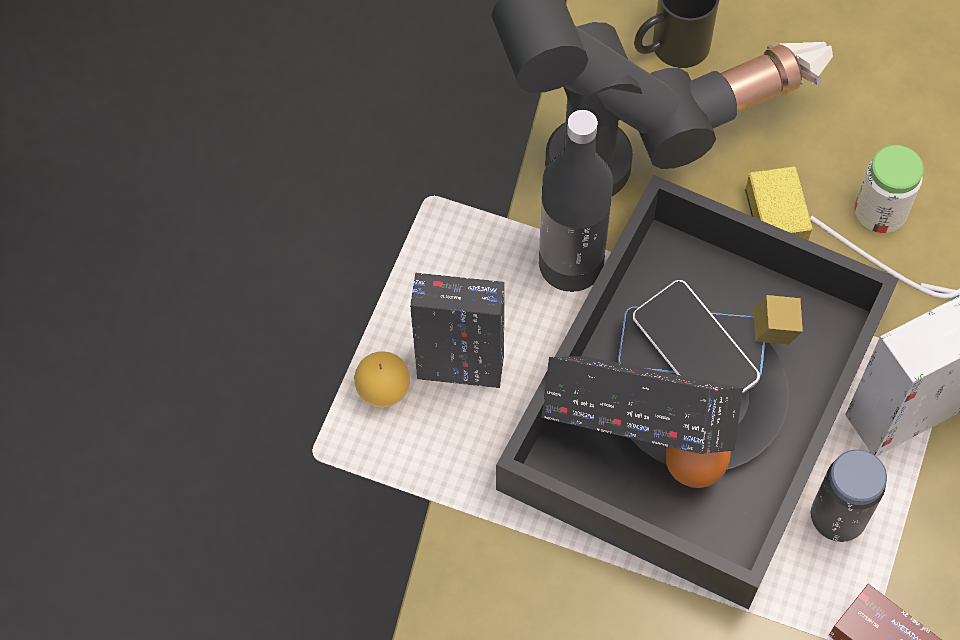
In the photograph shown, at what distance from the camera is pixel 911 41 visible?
86.34 inches

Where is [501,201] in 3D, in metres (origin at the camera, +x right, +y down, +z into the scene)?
(0.037, -0.202, 3.008)

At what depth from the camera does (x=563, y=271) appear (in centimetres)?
199.8

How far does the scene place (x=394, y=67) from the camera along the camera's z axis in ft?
10.274

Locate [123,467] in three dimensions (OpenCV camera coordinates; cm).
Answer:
(-56.6, 23.4, 279.6)

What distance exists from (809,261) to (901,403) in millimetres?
243

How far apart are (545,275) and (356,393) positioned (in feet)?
0.849

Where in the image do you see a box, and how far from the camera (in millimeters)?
(642, 404), 1820 millimeters

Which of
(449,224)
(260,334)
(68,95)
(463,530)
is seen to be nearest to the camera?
(463,530)

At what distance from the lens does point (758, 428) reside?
194.6cm

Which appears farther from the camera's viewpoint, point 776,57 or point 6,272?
point 6,272

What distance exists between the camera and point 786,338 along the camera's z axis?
193.3cm

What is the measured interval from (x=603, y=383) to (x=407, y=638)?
33.9 cm

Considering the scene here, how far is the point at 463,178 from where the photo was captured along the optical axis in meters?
3.028

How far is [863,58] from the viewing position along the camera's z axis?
2.182 meters

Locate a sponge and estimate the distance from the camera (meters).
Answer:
[779,200], 2.047 meters

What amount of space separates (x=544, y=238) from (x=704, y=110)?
233mm

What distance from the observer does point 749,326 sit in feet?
6.412

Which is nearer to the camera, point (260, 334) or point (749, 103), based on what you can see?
point (749, 103)
